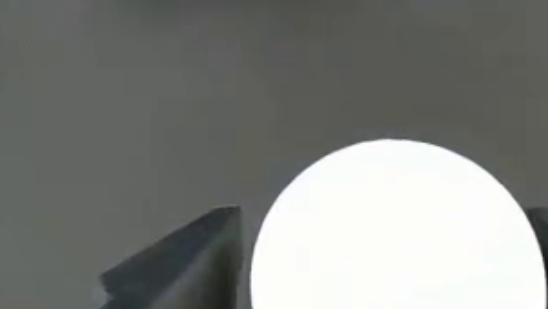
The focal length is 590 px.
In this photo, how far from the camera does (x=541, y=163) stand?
20.1 cm

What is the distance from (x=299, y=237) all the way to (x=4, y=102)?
6.83 inches

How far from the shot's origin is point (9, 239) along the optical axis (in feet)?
0.679

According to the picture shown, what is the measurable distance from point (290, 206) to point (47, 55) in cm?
17.1

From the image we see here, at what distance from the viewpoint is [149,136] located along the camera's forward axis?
21.6 centimetres

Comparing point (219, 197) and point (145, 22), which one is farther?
point (145, 22)

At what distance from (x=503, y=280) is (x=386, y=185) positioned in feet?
0.074

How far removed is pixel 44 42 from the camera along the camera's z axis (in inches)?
9.20

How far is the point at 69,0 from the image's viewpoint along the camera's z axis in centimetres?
24.0

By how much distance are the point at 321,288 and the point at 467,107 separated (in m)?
0.145

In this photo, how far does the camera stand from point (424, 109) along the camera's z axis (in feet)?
0.694

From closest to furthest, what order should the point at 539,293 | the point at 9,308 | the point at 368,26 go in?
1. the point at 539,293
2. the point at 9,308
3. the point at 368,26

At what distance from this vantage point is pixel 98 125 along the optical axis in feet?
0.719

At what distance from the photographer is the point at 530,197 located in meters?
0.197

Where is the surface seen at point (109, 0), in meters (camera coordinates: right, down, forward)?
(-0.065, -0.061, 0.238)

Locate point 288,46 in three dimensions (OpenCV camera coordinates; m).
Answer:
(0.006, -0.042, 0.225)

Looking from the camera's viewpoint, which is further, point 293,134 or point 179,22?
point 179,22

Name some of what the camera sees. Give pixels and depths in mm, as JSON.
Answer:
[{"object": "jar", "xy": [398, 288], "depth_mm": 85}]
